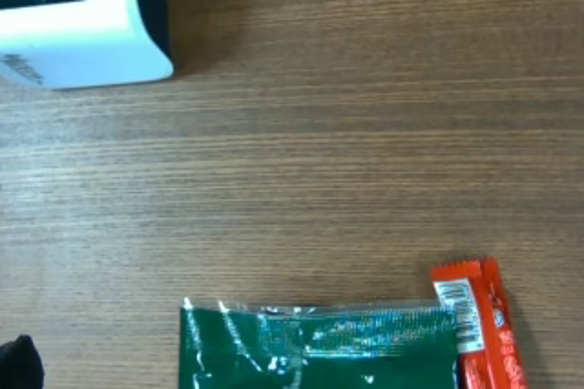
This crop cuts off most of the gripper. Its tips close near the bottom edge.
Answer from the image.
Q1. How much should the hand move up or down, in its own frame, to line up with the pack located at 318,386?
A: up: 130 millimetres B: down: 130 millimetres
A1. B

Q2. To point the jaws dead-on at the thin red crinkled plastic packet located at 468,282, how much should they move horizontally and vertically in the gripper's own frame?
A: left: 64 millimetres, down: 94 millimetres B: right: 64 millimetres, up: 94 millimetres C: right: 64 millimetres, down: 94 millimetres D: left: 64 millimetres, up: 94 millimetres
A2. C

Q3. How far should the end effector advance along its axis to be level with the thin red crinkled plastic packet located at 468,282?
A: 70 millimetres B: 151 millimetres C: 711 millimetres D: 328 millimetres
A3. B

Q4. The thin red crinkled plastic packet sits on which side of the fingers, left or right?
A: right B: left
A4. A

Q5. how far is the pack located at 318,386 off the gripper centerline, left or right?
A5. Left: 4 millimetres

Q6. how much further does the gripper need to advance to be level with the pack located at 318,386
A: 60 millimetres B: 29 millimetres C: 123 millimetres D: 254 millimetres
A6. C

